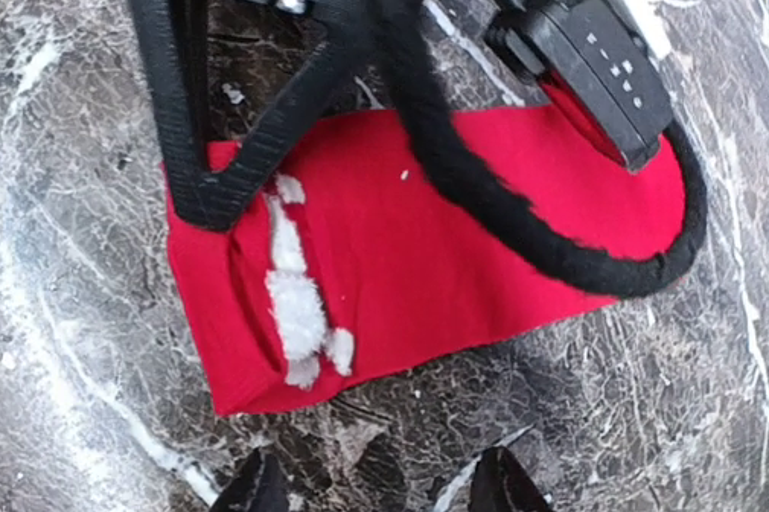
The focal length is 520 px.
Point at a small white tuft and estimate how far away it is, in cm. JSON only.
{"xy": [340, 342], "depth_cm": 15.1}
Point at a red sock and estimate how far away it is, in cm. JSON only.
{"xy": [414, 287], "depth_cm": 15.9}
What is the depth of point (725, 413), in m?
0.21
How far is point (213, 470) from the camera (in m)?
0.14
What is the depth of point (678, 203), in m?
0.20
